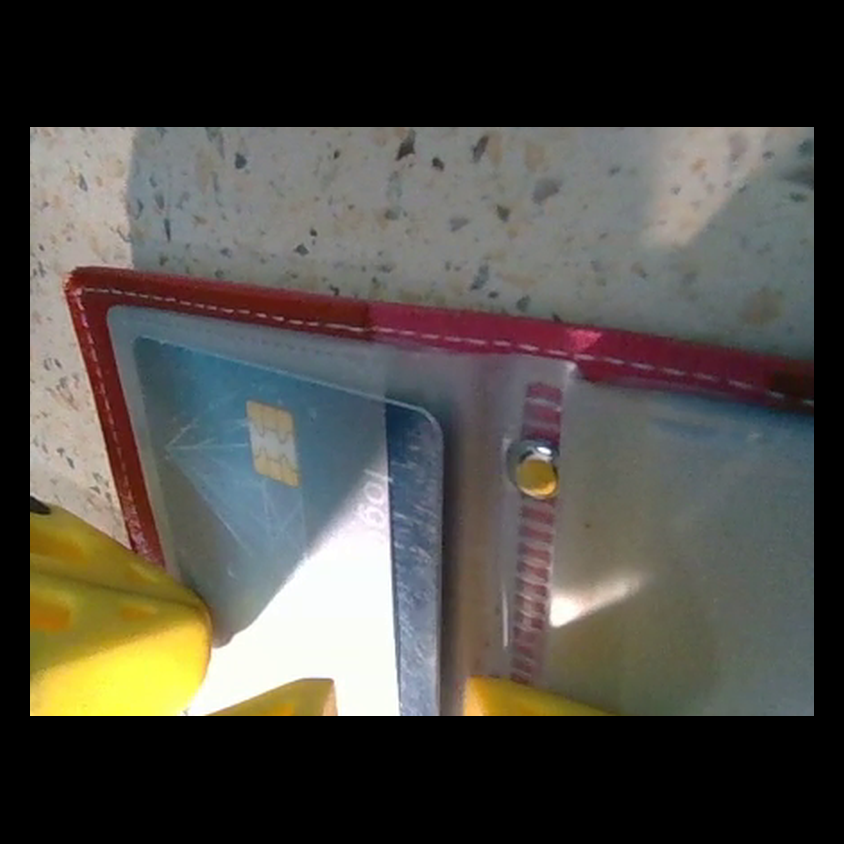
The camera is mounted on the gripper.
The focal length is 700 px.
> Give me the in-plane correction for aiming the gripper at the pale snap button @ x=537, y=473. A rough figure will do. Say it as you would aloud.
Fourteen millimetres right, thirty-seven millimetres up.
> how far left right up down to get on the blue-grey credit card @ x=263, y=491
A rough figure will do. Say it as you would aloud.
Twenty millimetres left, twenty-two millimetres up.
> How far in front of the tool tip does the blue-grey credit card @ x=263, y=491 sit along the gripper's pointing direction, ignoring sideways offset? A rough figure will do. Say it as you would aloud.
Twenty-two millimetres.
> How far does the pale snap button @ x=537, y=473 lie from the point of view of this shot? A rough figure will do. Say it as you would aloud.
Seventy-five millimetres.
